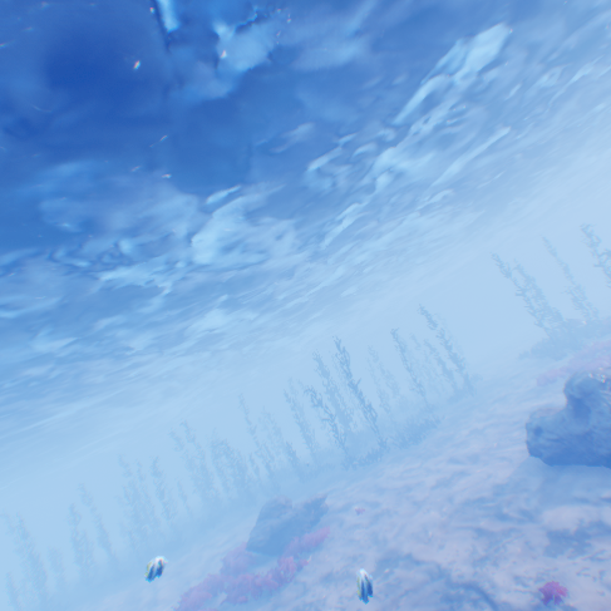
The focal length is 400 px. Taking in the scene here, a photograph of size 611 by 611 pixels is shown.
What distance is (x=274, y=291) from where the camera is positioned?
27.5 meters

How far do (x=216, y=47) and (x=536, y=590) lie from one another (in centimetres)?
1290

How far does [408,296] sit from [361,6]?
200 feet

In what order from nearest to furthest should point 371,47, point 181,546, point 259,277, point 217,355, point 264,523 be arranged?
point 371,47
point 264,523
point 259,277
point 181,546
point 217,355

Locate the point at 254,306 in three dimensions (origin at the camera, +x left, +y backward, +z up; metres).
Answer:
(3.55, -28.70, -0.04)

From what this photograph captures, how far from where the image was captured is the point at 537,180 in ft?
107

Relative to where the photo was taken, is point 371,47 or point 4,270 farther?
point 4,270

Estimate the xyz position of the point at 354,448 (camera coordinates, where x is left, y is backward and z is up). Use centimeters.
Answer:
(-384, -3083, -1090)

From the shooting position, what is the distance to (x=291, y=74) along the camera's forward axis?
33.0 feet

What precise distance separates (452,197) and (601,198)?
197 feet

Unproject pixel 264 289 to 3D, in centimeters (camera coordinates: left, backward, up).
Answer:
(257, -2591, 109)

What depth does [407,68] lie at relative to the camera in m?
11.8

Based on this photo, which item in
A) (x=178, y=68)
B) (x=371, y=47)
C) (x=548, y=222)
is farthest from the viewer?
(x=548, y=222)

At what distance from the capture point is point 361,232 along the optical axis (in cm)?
2432

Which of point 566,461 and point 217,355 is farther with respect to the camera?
point 217,355

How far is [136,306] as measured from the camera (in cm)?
1930

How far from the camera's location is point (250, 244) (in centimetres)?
1851

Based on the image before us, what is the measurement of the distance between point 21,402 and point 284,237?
18750mm

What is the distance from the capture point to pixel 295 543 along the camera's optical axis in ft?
54.0

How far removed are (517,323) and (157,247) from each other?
7321cm

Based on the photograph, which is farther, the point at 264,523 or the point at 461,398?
the point at 461,398

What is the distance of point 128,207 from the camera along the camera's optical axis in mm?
12205

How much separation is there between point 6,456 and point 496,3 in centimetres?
4608
